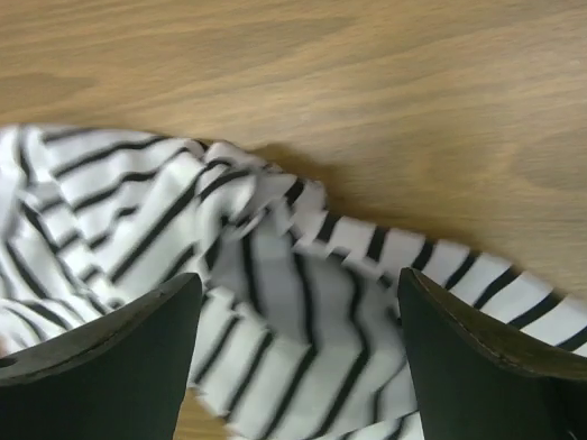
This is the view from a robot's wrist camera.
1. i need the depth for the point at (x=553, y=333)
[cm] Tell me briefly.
The distance from the camera to the point at (x=553, y=333) is 17.7 cm.
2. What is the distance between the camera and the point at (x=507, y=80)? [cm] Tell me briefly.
The point at (x=507, y=80) appears at a camera distance of 17.1 cm.
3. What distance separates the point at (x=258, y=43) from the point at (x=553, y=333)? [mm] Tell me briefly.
The straight-line distance between the point at (x=258, y=43) and the point at (x=553, y=333) is 178 mm.
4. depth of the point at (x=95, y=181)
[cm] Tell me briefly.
The distance between the lens and the point at (x=95, y=181) is 22.3 cm.
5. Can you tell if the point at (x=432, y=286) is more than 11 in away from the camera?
no
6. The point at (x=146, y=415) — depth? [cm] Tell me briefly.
In this image, the depth of the point at (x=146, y=415) is roughly 10.3 cm.
